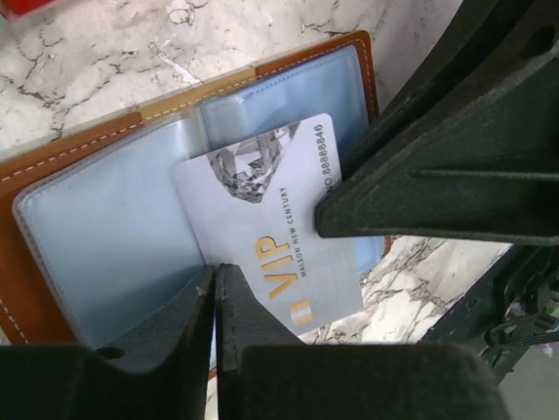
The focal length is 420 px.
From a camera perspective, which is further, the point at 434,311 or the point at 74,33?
the point at 434,311

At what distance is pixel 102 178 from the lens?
0.111m

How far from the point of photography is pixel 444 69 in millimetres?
142

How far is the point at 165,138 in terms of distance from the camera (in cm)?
12.0

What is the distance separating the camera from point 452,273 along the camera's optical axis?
0.273m

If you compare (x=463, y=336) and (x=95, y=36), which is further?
(x=463, y=336)

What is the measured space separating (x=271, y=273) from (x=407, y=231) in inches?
1.91

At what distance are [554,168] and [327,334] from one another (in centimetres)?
11.8

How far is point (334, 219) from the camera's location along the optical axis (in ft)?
0.473

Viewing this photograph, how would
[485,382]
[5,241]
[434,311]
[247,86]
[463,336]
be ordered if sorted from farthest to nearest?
[463,336] → [434,311] → [247,86] → [5,241] → [485,382]

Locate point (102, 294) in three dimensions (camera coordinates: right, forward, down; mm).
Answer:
(-51, 117, 24)

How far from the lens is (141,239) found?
0.397 feet

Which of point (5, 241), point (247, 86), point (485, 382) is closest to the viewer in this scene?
point (485, 382)

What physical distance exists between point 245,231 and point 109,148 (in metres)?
0.050

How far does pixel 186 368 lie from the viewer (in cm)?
7.4

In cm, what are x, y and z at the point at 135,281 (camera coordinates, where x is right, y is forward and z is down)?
(-4.3, 12.2, 2.1)

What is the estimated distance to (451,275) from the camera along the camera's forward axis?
0.897 ft

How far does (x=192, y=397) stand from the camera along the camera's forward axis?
0.276 ft

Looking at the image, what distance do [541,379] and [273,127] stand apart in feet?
1.481

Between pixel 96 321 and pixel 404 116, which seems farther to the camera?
pixel 404 116

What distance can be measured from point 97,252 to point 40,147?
0.104 feet

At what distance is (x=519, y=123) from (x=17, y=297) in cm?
15.3

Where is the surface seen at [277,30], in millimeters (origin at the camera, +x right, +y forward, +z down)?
(-1, 147, -61)
